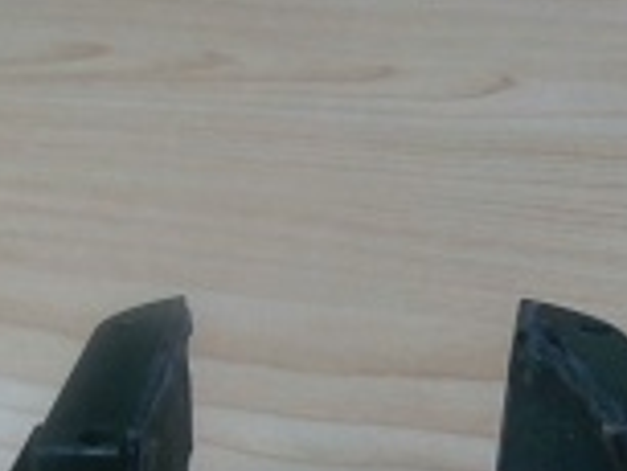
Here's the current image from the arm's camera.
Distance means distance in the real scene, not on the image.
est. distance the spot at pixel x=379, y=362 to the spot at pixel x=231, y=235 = 4.9 cm.
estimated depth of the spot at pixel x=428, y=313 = 18.8 cm.
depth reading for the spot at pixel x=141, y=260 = 19.8 cm.
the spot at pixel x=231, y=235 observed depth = 20.5 cm.
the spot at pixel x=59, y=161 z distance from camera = 22.5 cm.
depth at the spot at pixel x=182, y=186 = 21.9 cm.
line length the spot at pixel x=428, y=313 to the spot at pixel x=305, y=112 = 7.9 cm.
